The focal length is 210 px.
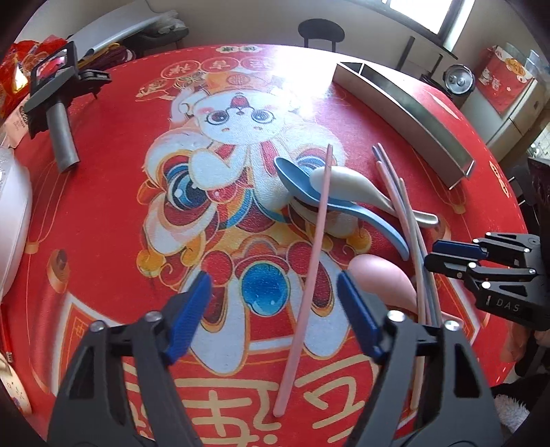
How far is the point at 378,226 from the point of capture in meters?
0.164

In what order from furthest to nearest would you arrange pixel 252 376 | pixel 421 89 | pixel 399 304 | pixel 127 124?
pixel 421 89, pixel 127 124, pixel 399 304, pixel 252 376

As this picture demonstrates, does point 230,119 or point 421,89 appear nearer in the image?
point 230,119

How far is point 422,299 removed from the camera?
0.140 meters

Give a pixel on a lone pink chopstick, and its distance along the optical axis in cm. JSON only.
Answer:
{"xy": [309, 271], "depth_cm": 15.2}

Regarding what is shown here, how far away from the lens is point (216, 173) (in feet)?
0.618

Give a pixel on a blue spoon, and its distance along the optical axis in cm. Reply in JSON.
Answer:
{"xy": [303, 187], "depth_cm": 17.2}

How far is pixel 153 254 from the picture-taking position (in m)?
0.147

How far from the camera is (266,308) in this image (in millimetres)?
143

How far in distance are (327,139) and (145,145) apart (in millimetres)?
209

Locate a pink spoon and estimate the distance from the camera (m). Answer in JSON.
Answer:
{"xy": [382, 279], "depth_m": 0.143}

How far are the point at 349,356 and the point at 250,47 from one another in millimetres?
558

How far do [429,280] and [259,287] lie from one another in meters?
0.150

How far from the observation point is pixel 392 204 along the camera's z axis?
188 millimetres

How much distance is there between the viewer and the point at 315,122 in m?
0.242

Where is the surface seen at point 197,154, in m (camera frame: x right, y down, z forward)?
(-0.078, -0.066, 0.196)

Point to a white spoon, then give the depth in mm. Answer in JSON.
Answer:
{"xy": [347, 182], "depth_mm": 173}

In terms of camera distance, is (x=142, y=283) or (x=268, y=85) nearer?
(x=142, y=283)

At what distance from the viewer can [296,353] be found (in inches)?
4.91

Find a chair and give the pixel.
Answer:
(321,33)

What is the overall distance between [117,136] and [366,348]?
1.023ft

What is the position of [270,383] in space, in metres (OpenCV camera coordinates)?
(-0.003, 0.114, 0.117)
